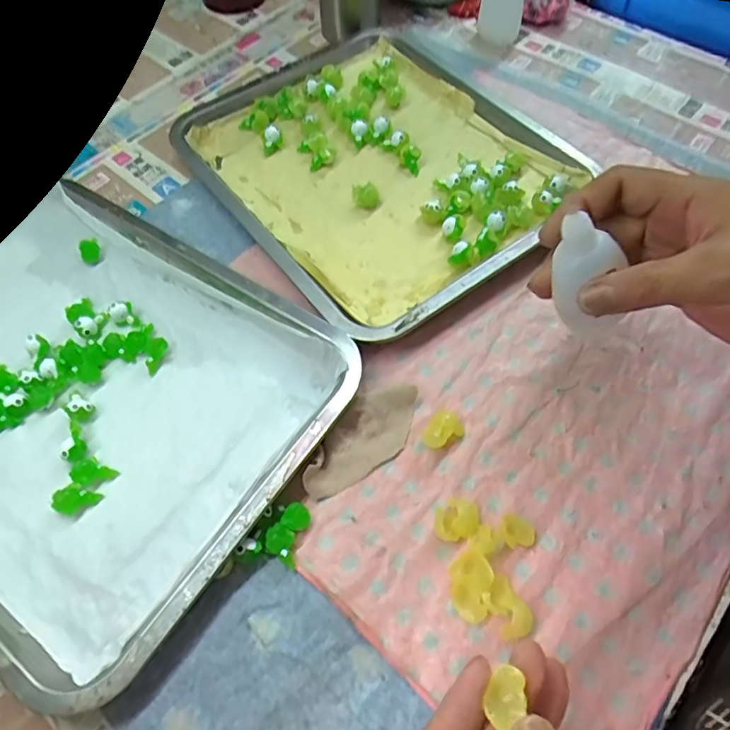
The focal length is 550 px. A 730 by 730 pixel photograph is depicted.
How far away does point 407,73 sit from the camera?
531 mm

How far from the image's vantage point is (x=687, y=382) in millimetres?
366

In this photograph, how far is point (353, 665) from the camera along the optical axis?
0.954ft

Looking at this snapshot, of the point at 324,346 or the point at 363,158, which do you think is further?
the point at 363,158

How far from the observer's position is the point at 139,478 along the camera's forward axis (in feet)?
1.123

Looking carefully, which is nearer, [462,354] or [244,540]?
[244,540]

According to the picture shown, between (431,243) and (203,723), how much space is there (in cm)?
34.9

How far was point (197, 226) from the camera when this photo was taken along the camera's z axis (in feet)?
1.496

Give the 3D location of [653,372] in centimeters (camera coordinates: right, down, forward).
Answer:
(19.8, 0.5, 37.6)

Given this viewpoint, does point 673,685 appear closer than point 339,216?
Yes

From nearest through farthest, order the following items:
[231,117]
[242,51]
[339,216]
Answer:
[339,216], [231,117], [242,51]

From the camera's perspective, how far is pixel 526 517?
0.327 metres

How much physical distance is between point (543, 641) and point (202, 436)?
0.233m

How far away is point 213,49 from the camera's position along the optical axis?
22.88 inches

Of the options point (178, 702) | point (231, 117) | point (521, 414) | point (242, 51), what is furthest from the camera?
point (242, 51)

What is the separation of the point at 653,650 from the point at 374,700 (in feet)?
0.503

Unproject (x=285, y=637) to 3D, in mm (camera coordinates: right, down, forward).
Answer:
(-43, 148, 298)

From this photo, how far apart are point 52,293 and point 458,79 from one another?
0.396 meters

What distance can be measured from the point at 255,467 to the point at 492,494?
0.147m

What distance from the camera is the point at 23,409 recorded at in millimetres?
366

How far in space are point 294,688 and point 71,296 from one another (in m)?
0.325

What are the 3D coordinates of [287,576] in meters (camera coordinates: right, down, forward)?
(-0.044, 0.121, 0.314)

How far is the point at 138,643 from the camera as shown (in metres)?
0.279
